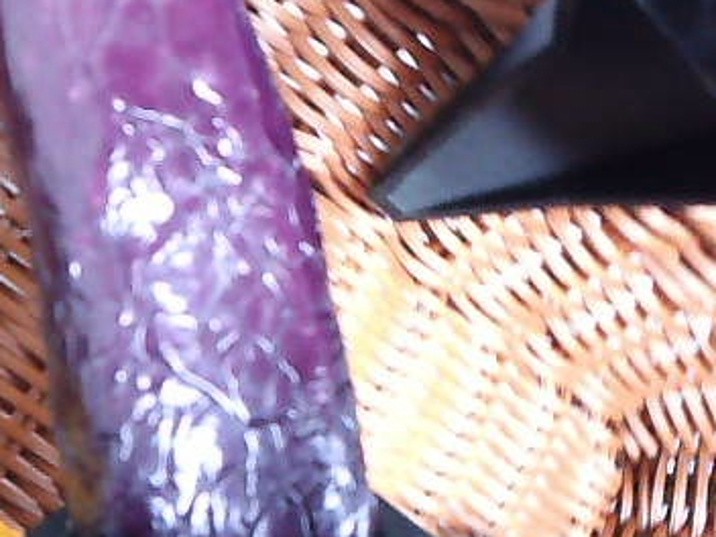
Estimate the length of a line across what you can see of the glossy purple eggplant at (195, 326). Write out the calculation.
Real size: about 2.8 cm
Opposite edges: (52, 352), (330, 302)
Apparent size = sqrt((330 - 52)^2 + (352 - 302)^2) = 282 px
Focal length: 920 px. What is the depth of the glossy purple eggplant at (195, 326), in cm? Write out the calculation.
Depth = focal length * real size / apparent size = 920 * 2.8 / 282 = 9.1 cm
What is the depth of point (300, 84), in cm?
22.2
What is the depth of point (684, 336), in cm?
21.8
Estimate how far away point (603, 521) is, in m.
0.240
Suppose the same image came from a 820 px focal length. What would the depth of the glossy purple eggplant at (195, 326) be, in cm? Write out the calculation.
Depth = focal length * real size / apparent size = 820 * 2.8 / 282 = 8.1 cm
